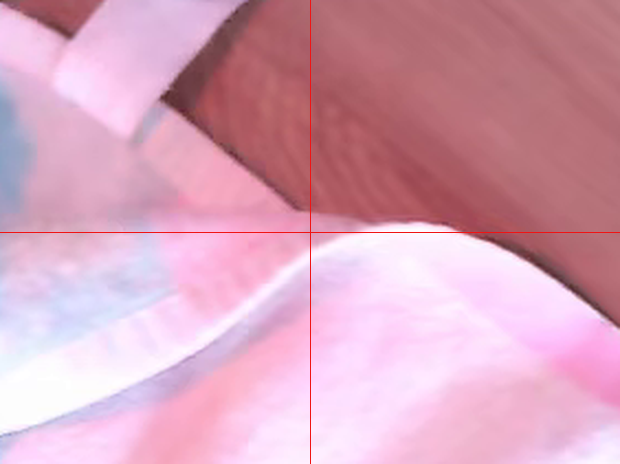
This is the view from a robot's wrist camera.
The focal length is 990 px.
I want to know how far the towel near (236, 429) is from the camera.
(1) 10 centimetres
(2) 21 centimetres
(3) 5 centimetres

(2) 21 centimetres

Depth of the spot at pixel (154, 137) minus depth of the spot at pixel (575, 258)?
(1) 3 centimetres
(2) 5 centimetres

(2) 5 centimetres

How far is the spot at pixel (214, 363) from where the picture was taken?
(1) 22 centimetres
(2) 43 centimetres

(1) 22 centimetres

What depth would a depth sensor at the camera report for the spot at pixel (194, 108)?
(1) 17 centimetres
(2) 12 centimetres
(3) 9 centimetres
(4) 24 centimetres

(4) 24 centimetres

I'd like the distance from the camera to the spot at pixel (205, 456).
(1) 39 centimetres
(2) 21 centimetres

(2) 21 centimetres

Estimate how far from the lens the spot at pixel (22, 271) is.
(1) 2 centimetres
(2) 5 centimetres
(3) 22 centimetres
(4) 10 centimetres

(3) 22 centimetres

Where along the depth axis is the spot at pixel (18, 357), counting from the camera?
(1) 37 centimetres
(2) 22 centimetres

(2) 22 centimetres

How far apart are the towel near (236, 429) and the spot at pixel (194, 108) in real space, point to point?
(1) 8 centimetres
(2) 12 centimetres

(1) 8 centimetres

